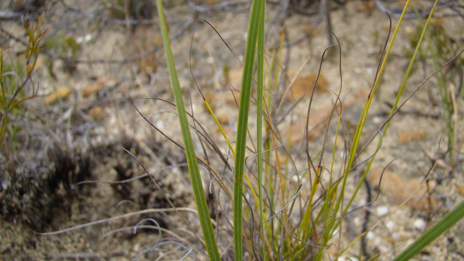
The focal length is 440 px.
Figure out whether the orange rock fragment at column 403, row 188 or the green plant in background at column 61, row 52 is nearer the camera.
the orange rock fragment
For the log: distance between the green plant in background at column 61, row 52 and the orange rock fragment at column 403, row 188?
450 millimetres
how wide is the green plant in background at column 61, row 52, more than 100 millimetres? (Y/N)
N
